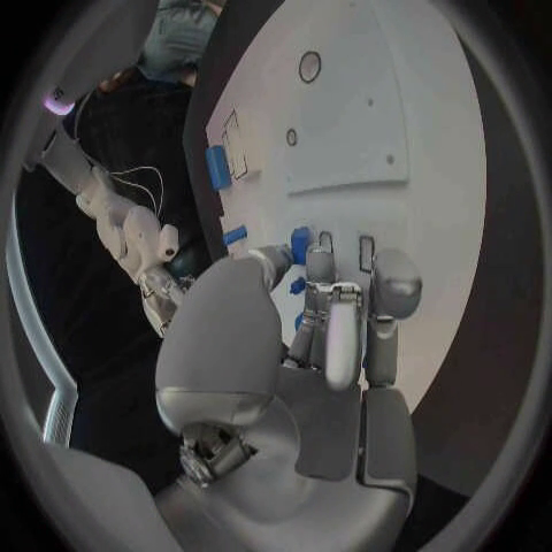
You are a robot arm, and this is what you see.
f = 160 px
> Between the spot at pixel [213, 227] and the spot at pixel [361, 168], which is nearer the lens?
spot at pixel [361, 168]
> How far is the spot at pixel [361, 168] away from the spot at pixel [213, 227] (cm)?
43.5
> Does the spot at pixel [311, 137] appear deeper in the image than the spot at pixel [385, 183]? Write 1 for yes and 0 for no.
1
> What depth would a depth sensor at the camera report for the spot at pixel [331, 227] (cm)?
12.4
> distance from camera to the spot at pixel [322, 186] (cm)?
11.5
